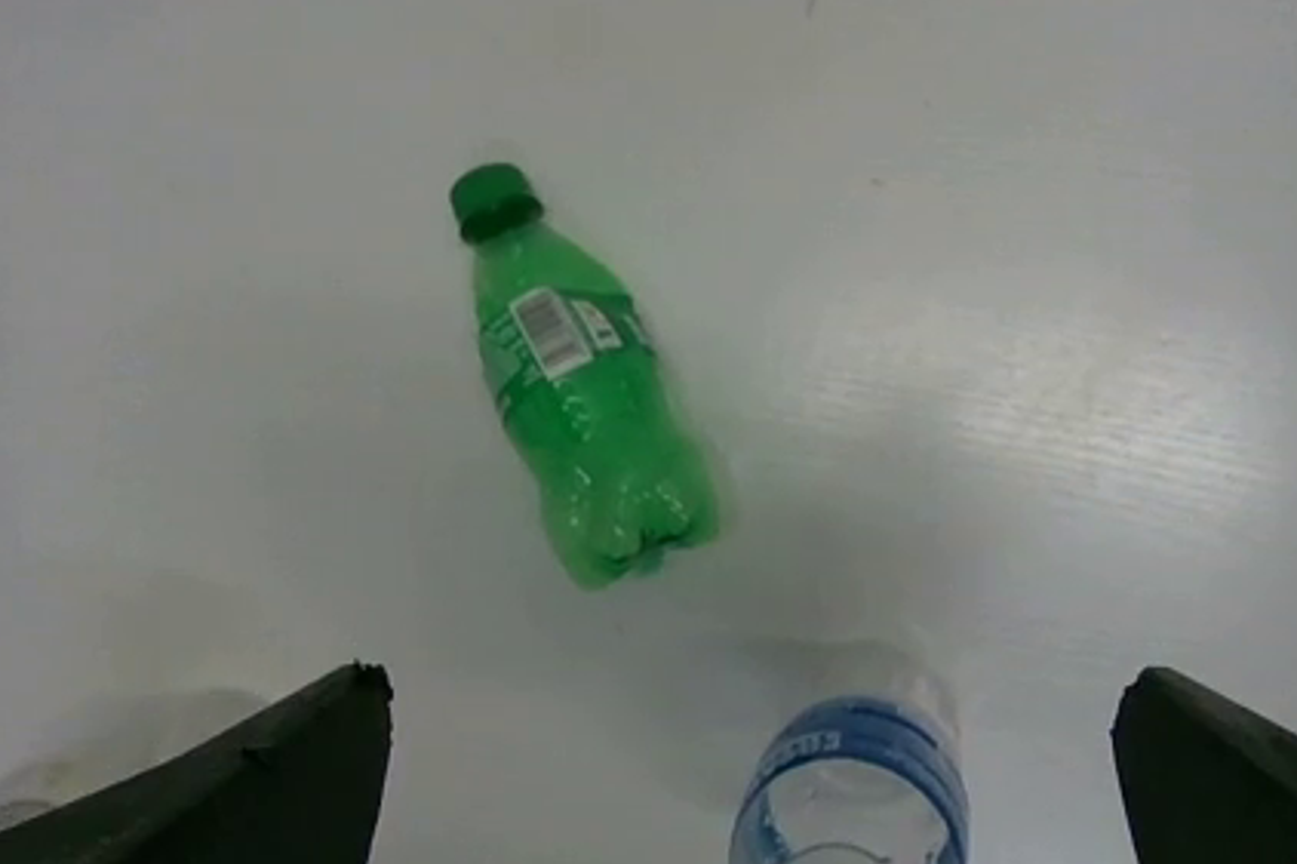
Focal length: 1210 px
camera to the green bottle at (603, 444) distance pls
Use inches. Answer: 16.1 inches.
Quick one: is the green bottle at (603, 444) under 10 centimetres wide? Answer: Yep.
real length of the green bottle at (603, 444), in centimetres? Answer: 15.9 centimetres.
